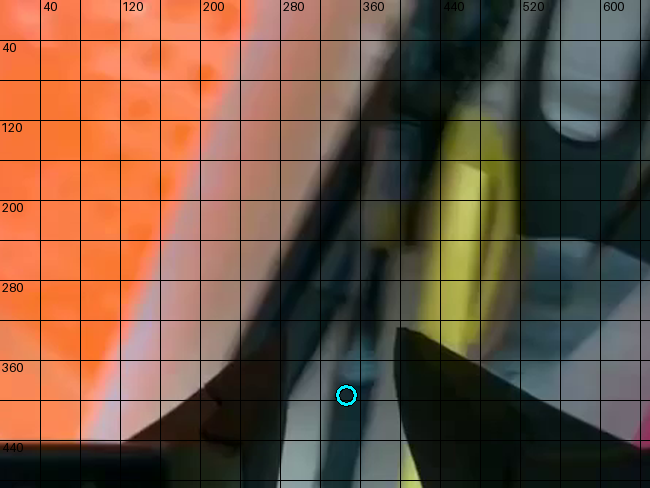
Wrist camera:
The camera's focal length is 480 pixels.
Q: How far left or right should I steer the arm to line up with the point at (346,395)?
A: Right 0.3cm
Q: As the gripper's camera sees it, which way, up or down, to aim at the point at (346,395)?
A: Down
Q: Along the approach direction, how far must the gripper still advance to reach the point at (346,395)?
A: 0.7cm
